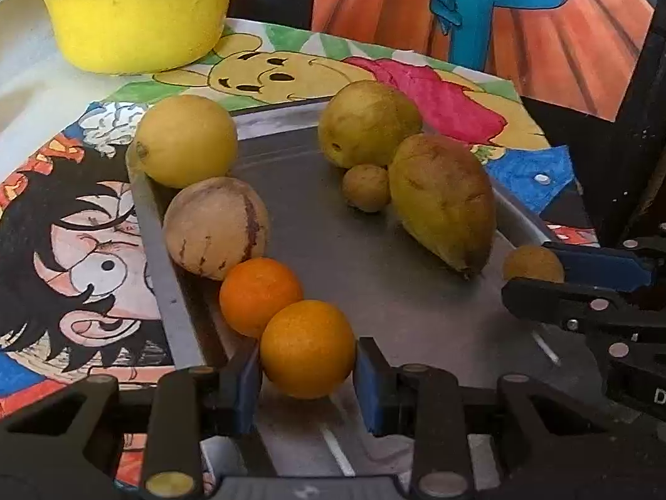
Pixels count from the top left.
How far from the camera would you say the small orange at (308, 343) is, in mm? 138 mm
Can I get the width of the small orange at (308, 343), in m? 0.031 m
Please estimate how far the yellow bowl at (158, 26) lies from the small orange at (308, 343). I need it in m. 0.321 m
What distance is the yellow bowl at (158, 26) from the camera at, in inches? 13.7 in
